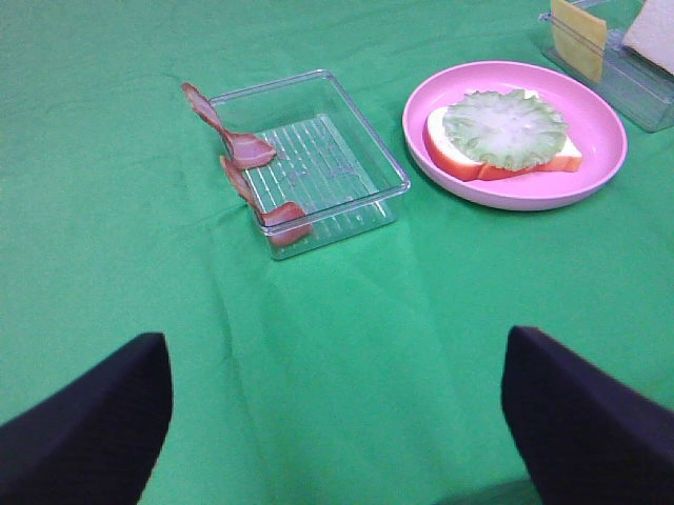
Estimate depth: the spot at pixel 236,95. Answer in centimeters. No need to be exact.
53 centimeters.

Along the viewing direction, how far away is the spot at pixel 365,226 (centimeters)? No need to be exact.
46 centimeters.

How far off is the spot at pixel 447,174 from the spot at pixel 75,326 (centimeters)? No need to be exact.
35 centimeters.

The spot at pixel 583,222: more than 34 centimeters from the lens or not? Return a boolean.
True

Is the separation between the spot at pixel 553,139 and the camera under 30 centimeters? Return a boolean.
False

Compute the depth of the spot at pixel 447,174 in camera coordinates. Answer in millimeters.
505 millimeters.

